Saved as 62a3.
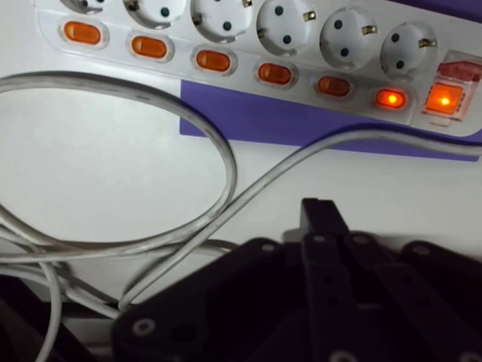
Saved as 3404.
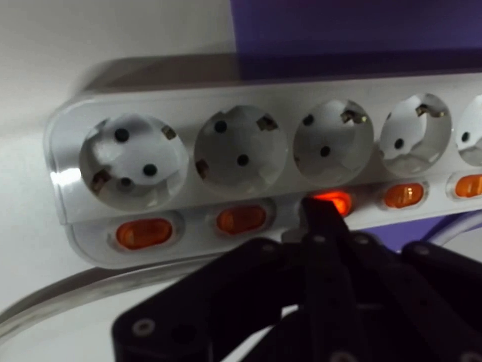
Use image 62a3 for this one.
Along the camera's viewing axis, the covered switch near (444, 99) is 25.3 cm out.
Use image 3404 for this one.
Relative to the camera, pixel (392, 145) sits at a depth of 18.7 cm.
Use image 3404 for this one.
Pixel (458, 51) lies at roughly 20.6 cm from the camera.
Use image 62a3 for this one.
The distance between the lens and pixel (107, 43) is 24.0 cm.
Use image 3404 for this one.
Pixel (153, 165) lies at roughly 16.4 cm from the camera.
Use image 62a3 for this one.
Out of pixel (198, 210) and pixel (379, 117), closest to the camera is pixel (379, 117).
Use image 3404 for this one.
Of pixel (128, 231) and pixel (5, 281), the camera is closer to pixel (128, 231).
